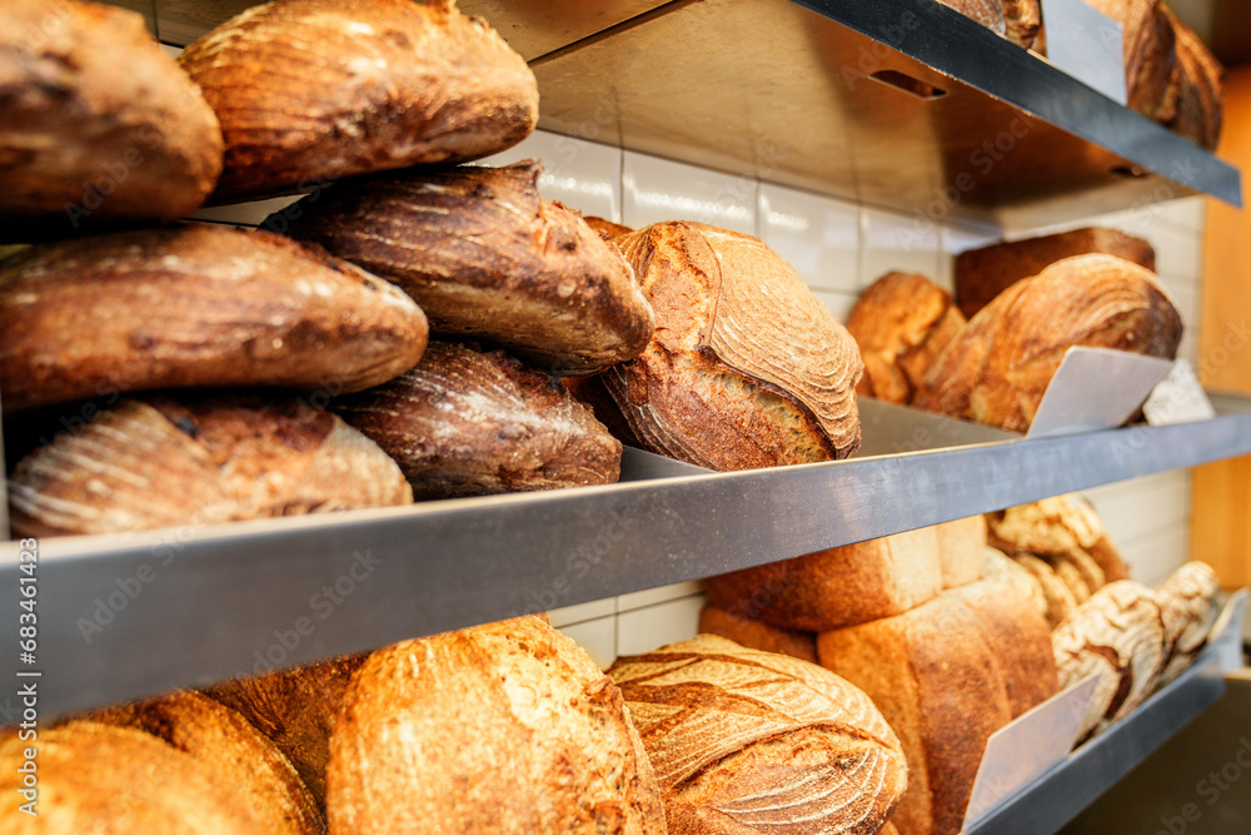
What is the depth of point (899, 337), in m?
1.778
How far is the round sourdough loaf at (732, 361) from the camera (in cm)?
97.2
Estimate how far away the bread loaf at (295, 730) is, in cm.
81.7
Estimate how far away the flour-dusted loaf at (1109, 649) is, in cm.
169.8
